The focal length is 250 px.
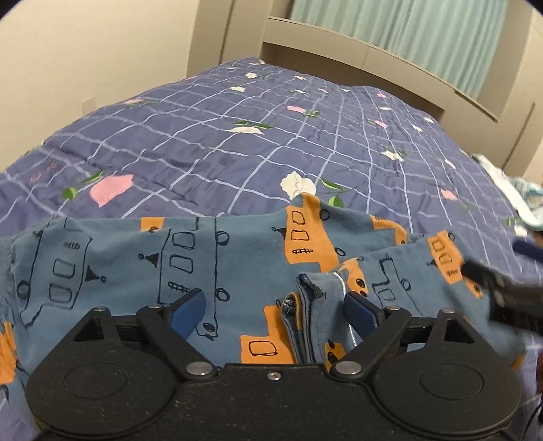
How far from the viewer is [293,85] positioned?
72.5 cm

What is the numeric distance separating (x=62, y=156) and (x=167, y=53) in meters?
1.543

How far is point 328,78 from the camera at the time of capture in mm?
1549

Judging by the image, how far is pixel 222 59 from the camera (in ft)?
4.794

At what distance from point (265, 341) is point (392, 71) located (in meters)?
1.776

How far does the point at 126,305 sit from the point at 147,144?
220 mm

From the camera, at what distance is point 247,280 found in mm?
166

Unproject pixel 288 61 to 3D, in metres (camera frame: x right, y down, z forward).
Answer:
(0.105, -1.247, 1.539)

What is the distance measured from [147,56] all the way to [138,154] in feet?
4.583

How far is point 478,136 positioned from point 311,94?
157.7 centimetres

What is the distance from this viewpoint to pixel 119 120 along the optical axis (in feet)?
0.965

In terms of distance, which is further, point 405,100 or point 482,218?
point 405,100

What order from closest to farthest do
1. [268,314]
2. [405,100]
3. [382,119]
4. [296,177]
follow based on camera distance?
1. [268,314]
2. [296,177]
3. [382,119]
4. [405,100]

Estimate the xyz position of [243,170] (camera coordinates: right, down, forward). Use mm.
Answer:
(-33, -68, 268)

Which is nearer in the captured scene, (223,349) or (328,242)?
(223,349)

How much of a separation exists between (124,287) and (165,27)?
170.5cm

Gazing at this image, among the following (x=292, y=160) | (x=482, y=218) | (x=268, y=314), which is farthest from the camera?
(x=482, y=218)

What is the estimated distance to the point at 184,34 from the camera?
4.181 ft

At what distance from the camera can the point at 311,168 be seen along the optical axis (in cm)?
30.9

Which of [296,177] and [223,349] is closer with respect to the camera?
[223,349]

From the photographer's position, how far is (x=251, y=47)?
137.5 centimetres

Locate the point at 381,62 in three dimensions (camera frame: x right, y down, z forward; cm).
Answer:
(69.2, -110.6, 126.0)

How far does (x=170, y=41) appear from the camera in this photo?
119.9 cm
